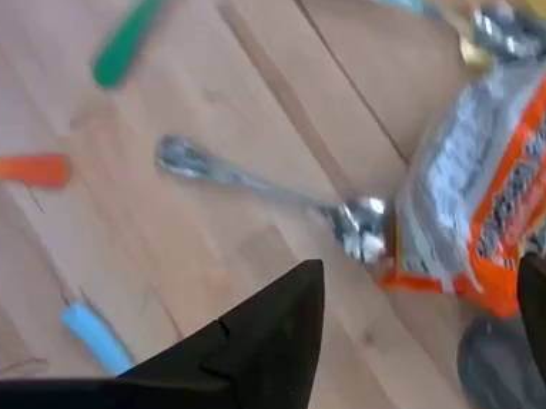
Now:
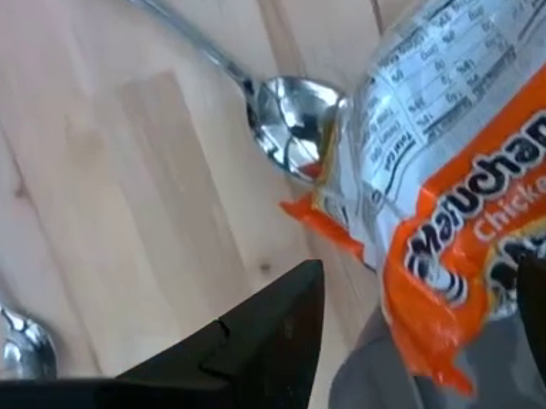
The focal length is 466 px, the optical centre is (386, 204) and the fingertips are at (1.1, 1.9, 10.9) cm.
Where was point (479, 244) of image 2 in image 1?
[512, 242]
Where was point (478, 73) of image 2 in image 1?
[477, 156]
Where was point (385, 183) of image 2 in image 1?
[452, 224]
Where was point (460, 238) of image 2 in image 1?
[500, 242]
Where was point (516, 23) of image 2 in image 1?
[488, 126]
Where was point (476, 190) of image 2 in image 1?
[498, 215]
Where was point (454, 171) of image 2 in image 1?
[483, 208]
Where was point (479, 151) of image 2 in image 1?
[496, 192]
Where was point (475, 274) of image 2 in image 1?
[520, 256]
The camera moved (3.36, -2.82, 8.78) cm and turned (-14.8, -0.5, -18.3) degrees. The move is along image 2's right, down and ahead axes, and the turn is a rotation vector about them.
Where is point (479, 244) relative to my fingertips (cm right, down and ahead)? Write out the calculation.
Match in image 1: (512, 242)
Lens distortion: small
Corrected for the turn = (512, 242) rotated by (14.8, 0.5, 18.3) degrees = (517, 162)
Shift in y = 162 - 244 = -82 px
Pixels from centre = 162 - 204 = -42 px
Depth = (focal length * move down - pixels from centre * move ahead) / shift = (466 * (-2.82) - (-42) * 8.78) / (-82) = (-1314.12 - (-368.76)) / (-82) = -945.36 / (-82) = 11.5 cm
Right of the camera = (x - centre x) * depth / focal length = (479 - 386) * 11.5 / 466 = 2.3 cm
Down from the camera = (y - centre y) * depth / focal length = (244 - 204) * 11.5 / 466 = 1.0 cm
From the fingertips = (right, down, depth) - fingertips = (2.3, 1.0, 11.5) - (1.1, 1.9, 10.9) = (1.2, -0.9, 0.6) cm
Between the fingers? maybe
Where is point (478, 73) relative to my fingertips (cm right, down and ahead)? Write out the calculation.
Match in image 1: (477, 156)
Lens distortion: small
Corrected for the turn = (477, 156) rotated by (14.8, 0.5, 18.3) degrees = (517, 65)
Shift in x = 517 - 478 = 39 px
Pixels from centre = 517 - 386 = 131 px
Depth = (focal length * move right - pixels from centre * move ahead) / shift = (466 * 3.36 - 131 * 8.78) / 39 = (1565.76 - 1150.18) / 39 = 415.58 / 39 = 10.7 cm
Right of the camera = (x - centre x) * depth / focal length = (478 - 386) * 10.7 / 466 = 2.1 cm
Down from the camera = (y - centre y) * depth / focal length = (73 - 204) * 10.7 / 466 = -3.0 cm
From the fingertips = (right, down, depth) - fingertips = (2.1, -3.0, 10.7) - (1.1, 1.9, 10.9) = (1.0, -4.9, -0.2) cm
Between the fingers? no
